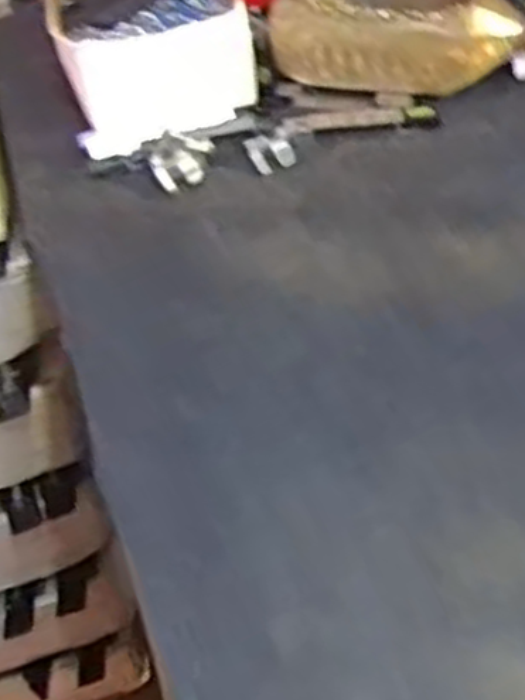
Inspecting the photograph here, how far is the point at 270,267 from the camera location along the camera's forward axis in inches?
24.25

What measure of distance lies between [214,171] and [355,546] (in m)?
0.313

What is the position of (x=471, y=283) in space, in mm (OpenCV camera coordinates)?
(122, -39, 586)

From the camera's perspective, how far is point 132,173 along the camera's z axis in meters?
0.711

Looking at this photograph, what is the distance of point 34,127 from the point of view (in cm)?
76.7

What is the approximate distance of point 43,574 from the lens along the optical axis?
968 mm

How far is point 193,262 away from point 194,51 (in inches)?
7.27

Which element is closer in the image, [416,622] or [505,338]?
[416,622]

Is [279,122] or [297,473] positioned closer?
[297,473]

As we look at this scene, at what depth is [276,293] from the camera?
0.595 metres

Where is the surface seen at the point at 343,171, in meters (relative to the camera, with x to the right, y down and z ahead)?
(0.055, -0.122, 0.688)

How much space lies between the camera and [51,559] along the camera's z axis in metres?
0.961

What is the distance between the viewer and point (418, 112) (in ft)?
2.321

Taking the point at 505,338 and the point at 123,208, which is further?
the point at 123,208

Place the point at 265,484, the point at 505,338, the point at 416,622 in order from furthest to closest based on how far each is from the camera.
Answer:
the point at 505,338 → the point at 265,484 → the point at 416,622

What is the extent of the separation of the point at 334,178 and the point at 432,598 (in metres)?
0.319

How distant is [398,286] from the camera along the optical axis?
59.1 cm

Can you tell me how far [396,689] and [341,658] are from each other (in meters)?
0.026

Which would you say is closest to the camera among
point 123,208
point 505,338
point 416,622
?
point 416,622

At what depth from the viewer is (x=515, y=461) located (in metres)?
0.499

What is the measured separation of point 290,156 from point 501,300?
0.660ft

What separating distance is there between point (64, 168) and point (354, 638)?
411 mm

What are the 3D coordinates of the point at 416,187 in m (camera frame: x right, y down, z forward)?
(0.101, -0.106, 0.654)
